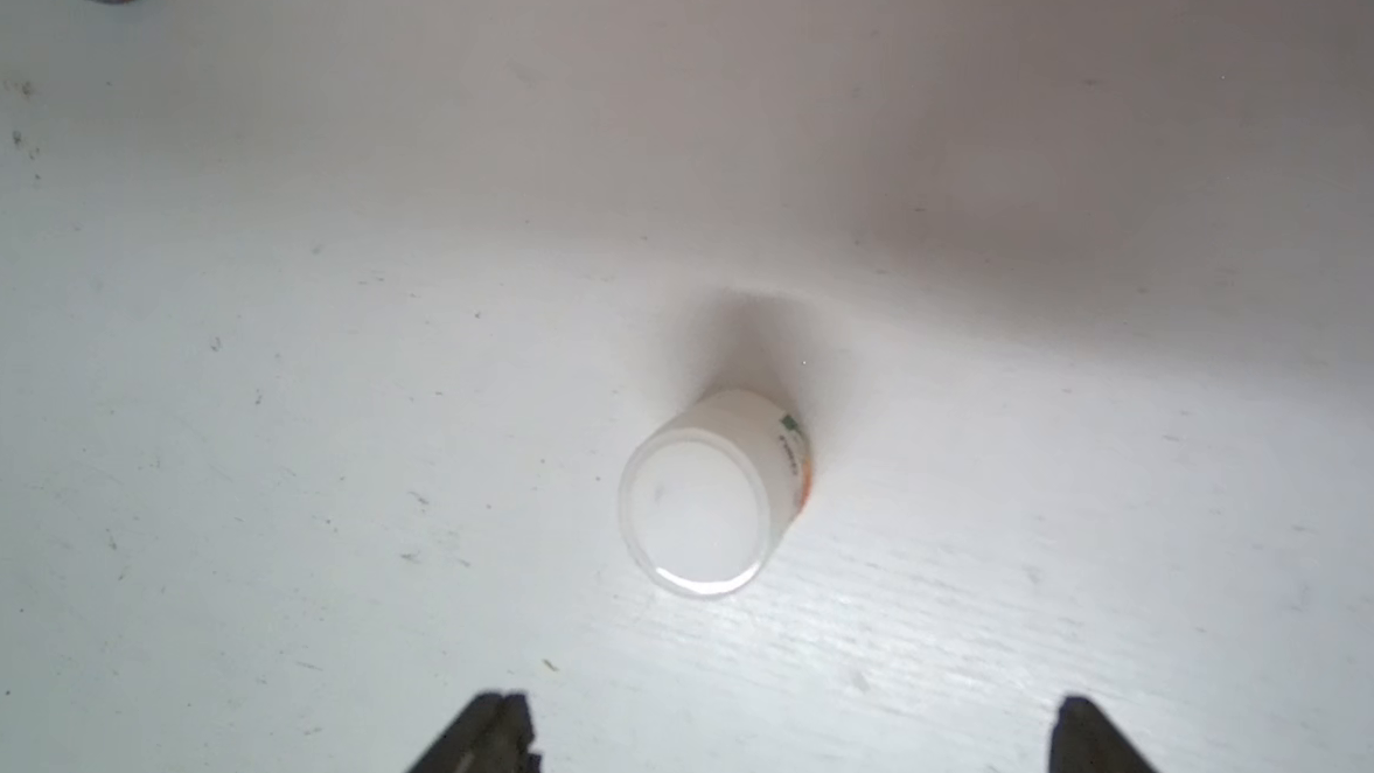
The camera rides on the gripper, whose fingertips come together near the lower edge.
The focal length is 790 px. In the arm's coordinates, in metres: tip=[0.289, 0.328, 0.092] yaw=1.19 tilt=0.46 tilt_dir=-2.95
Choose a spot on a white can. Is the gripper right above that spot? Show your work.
White can: at (716, 482)
Spot straight below the gripper: (870, 495)
Gap right in the picture ≈ -0.027 m
Gap up in the picture ≈ 0.011 m
Picture right, in the arm's axes = (cos(yaw), sin(yaw)) = (cos(1.19), sin(1.19)) = (0.372, 0.928)
Picture up, in the arm's axes = (-sin(yaw), cos(yaw)) = (-0.928, 0.372)
Move = gap right × picture right + gap up × picture up = -0.027 × (0.372, 0.928) + 0.011 × (-0.928, 0.372) = (-0.020, -0.021) m
Goal = tip + move = (0.289, 0.328) + (-0.020, -0.021) = (0.269, 0.307) m
Length of the move = √((-0.020)² + (-0.021)²) = 0.029 m
Lined up (within 0.02 m)? 0.029 ≥ 0.02, so no
